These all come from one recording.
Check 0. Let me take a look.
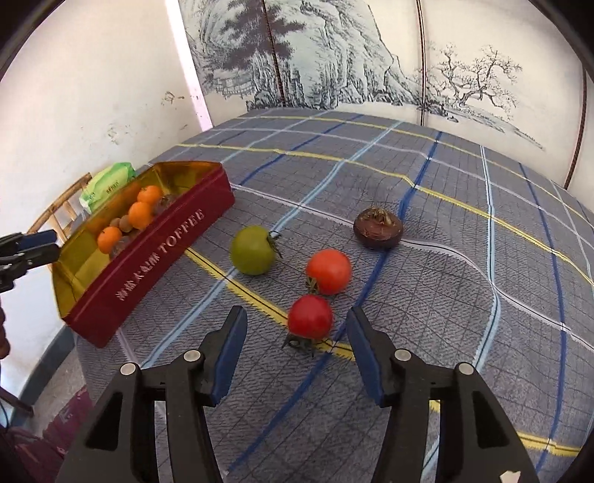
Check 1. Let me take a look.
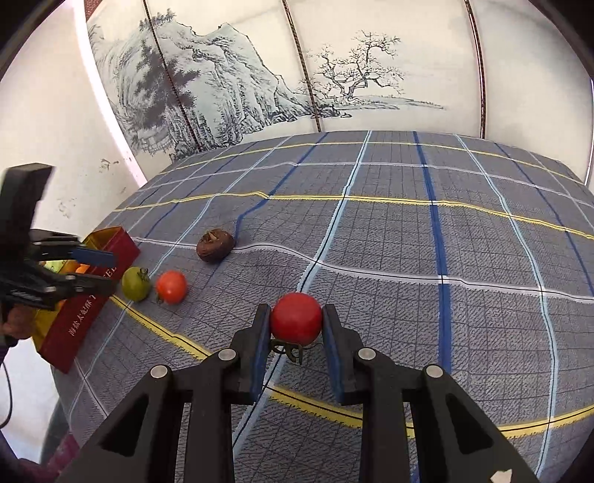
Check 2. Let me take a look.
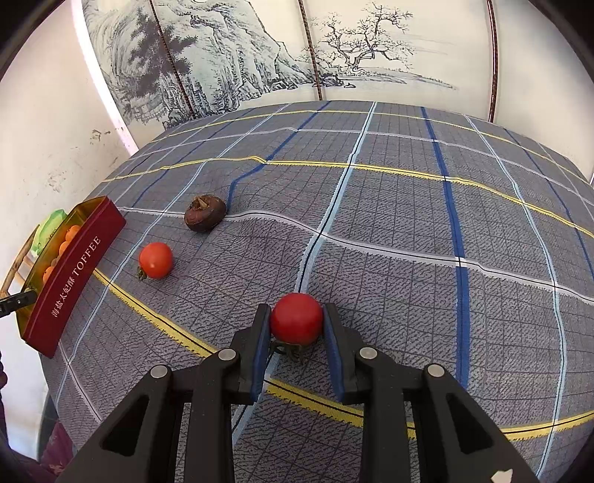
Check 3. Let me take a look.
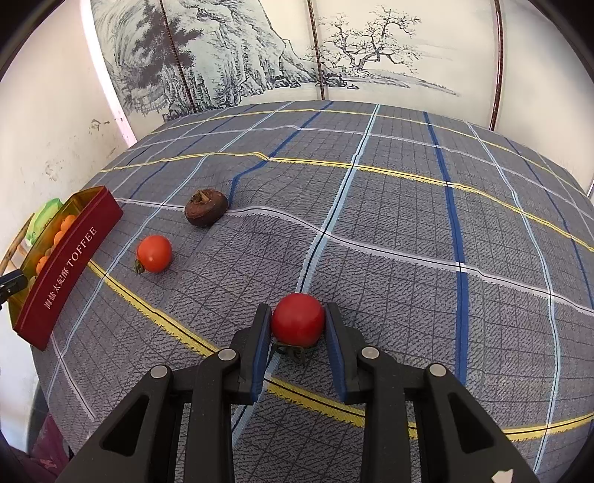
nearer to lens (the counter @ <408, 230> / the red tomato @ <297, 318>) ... the red tomato
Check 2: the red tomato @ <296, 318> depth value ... 10.5cm
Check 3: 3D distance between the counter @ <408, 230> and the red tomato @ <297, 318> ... 11.4cm
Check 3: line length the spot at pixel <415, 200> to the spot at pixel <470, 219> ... 5.6cm
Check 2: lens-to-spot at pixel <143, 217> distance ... 25.7cm
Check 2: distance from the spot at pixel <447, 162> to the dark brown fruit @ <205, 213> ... 26.9cm
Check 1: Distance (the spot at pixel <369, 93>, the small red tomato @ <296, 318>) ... 63.4cm
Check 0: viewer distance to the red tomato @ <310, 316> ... 12.7cm
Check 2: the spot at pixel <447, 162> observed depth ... 21.1cm
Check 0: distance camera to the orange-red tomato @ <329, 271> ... 14.6cm
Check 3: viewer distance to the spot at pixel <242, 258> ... 16.0cm
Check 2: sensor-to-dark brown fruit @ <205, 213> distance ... 18.8cm
